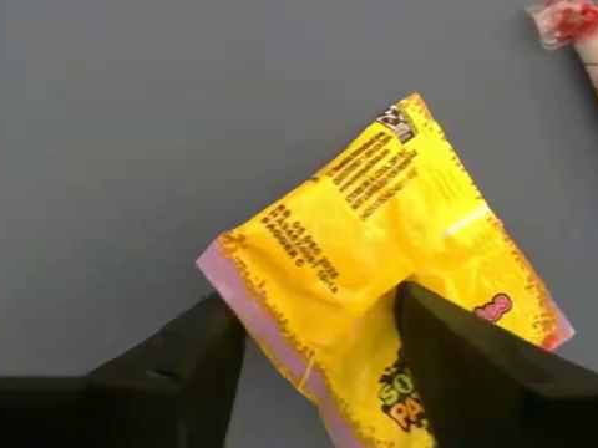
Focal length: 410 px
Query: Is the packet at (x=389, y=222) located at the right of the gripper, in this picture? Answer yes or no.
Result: yes
